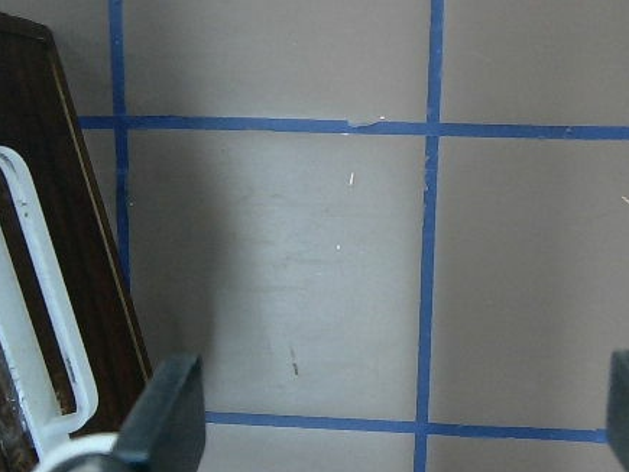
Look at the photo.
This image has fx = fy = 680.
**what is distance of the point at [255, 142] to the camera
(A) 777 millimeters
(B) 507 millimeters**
B

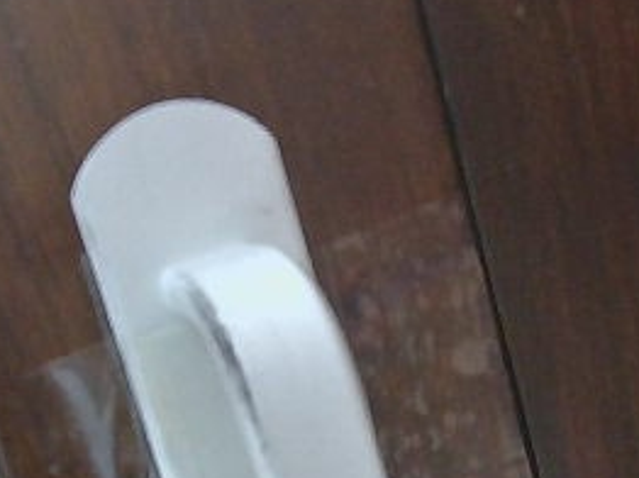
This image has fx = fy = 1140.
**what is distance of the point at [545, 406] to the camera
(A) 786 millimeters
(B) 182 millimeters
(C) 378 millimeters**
B

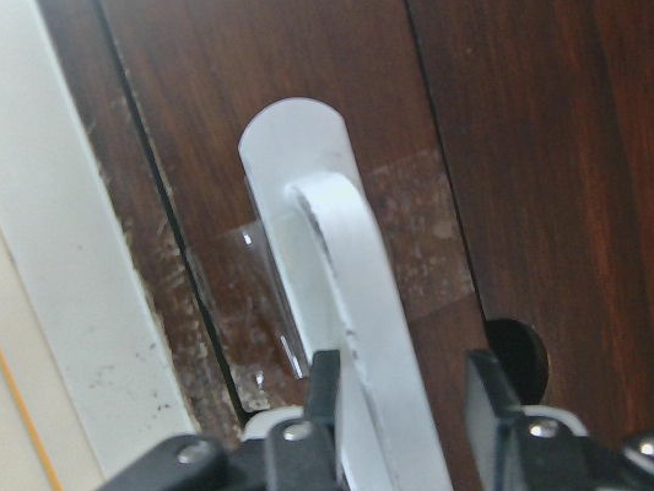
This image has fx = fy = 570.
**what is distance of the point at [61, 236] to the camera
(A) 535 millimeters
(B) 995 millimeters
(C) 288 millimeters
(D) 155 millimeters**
D

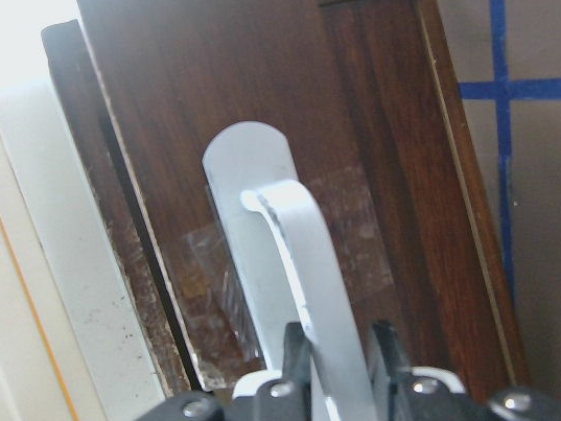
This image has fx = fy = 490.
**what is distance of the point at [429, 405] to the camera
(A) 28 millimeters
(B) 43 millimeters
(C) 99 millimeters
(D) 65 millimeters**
C

